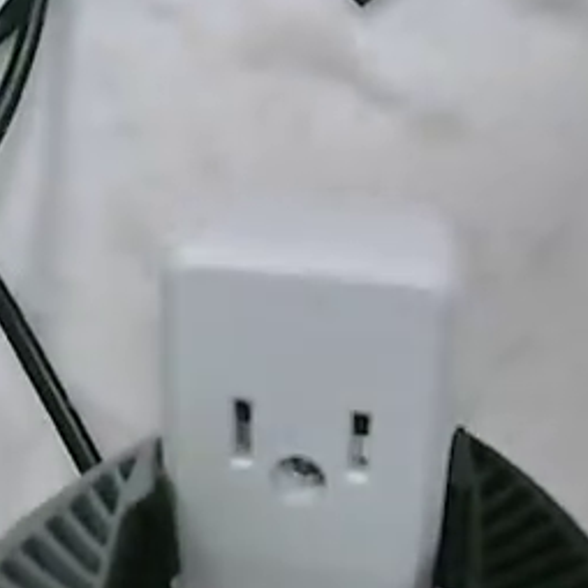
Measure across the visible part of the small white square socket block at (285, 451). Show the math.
Real span ≈ 3.1 cm
Opposite edges: (165, 451), (447, 451)
Apparent span = 447 - 165 = 282 px
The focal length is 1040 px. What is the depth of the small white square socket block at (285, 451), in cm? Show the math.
Depth = focal length · real span / apparent span = 1040 · 3.1 / 282 = 11.4 cm
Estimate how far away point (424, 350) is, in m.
0.10
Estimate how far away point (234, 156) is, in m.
0.20
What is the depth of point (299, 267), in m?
0.10
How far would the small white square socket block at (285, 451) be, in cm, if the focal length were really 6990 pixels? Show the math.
Depth = focal length · real span / apparent span = 6990 · 3.1 / 282 = 76.8 cm
